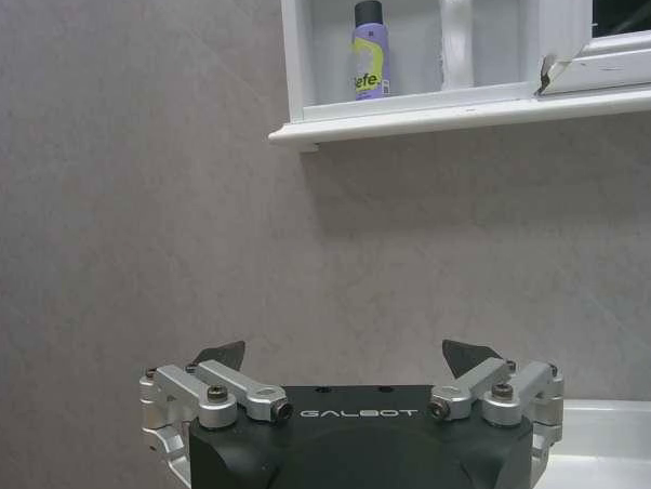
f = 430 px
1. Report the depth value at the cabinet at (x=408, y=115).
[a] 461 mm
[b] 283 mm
[a]
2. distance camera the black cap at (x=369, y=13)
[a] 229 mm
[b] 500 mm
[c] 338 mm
[b]
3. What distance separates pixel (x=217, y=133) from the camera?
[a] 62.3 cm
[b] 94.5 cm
[a]
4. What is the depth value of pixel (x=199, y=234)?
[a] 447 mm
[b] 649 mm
[b]
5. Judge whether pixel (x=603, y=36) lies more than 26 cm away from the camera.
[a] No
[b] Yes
[b]
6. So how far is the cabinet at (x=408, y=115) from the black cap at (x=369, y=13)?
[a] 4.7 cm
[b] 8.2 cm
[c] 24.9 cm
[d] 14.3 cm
[d]
